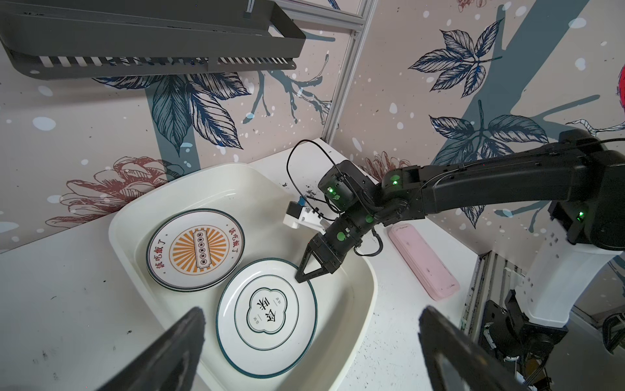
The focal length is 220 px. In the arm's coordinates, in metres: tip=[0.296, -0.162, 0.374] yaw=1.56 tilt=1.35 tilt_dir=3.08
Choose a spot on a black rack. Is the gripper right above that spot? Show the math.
Black rack: pixel (63, 38)
Where the gripper would land: below the picture
Error right in the picture ≈ -0.253 m
Error up in the picture ≈ 0.223 m
Picture right, in the arm's axes = (cos(yaw), sin(yaw)) = (cos(1.56), sin(1.56)) = (0.011, 1.000)
Picture up, in the arm's axes = (-sin(yaw), cos(yaw)) = (-1.000, 0.011)
Move = error right × picture right + error up × picture up = -0.253 × (0.011, 1.000) + 0.223 × (-1.000, 0.011) = (-0.226, -0.251) m
New position = tip + move = (0.296, -0.162) + (-0.226, -0.251) = (0.070, -0.413) m
Distance to move = √((-0.226)² + (-0.251)²) = 0.338 m
Lined up (within 0.02 m)? 0.338 ≥ 0.02, so no
